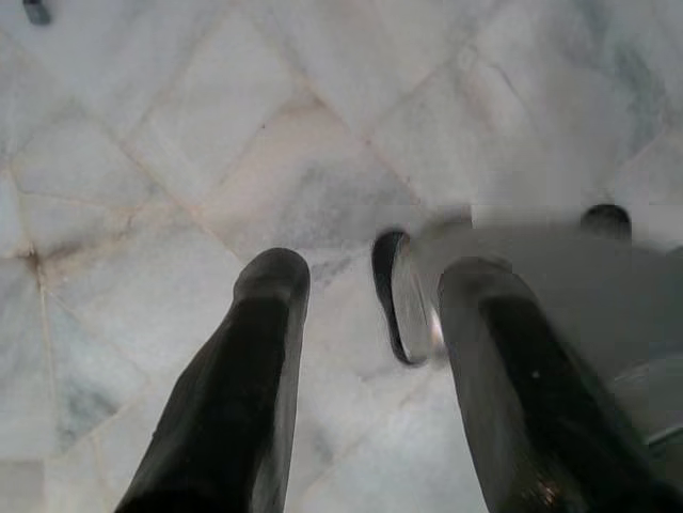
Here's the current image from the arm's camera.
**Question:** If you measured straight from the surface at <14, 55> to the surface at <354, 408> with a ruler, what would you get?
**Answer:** 0.700 m

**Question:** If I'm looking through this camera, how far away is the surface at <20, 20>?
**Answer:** 0.591 m

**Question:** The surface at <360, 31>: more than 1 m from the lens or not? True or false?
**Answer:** False

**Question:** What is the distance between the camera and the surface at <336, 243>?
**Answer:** 0.599 m

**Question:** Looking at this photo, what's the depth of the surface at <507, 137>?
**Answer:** 0.586 m

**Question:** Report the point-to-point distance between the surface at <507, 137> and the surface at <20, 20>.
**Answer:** 0.702 m

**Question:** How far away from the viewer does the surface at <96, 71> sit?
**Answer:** 0.593 m

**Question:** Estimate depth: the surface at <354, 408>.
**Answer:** 0.614 m

